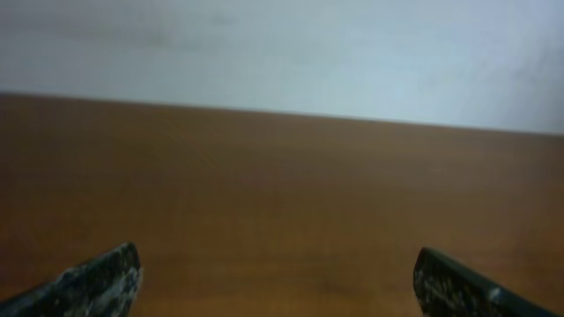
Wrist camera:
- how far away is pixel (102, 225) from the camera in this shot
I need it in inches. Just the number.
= 12.0
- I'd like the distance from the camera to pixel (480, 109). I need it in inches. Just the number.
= 26.1
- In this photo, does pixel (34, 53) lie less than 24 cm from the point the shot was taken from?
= No
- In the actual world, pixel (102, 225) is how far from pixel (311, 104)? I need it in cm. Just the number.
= 45.0
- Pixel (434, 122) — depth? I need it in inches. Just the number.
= 26.5
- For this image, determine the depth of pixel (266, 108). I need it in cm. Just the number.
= 61.8
